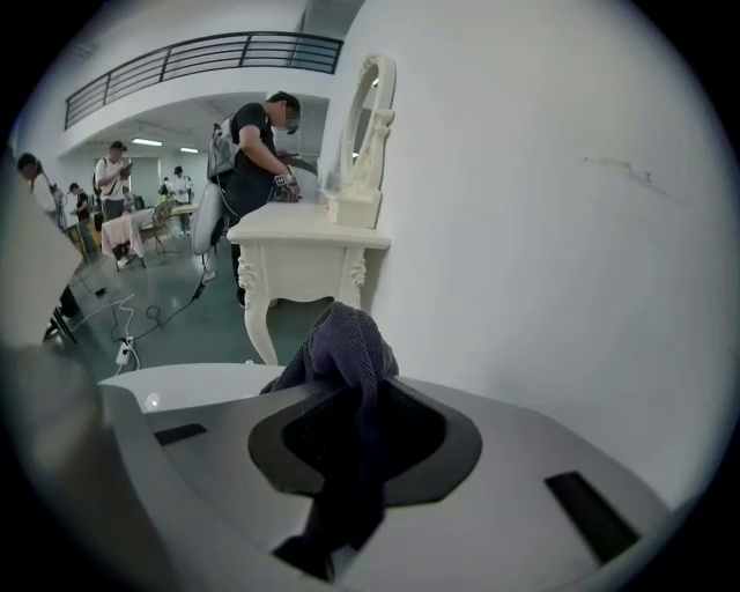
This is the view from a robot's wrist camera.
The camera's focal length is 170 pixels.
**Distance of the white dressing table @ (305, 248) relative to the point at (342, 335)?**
They're about 43.5 cm apart.

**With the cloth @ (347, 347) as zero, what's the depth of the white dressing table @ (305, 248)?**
Close to 37.7 cm.

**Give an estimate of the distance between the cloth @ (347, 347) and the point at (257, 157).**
approx 107.3 cm

